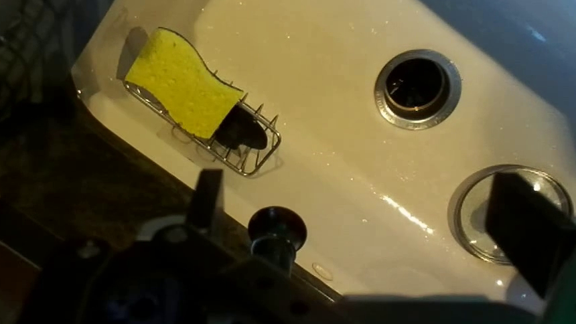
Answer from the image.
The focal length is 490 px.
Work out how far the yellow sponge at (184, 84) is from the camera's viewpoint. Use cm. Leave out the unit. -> 52.5
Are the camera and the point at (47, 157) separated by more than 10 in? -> yes
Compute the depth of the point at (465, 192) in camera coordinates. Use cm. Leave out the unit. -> 72.3
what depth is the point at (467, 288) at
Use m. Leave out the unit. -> 0.770
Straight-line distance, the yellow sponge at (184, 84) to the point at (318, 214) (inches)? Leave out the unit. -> 12.5
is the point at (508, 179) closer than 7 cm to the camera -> no
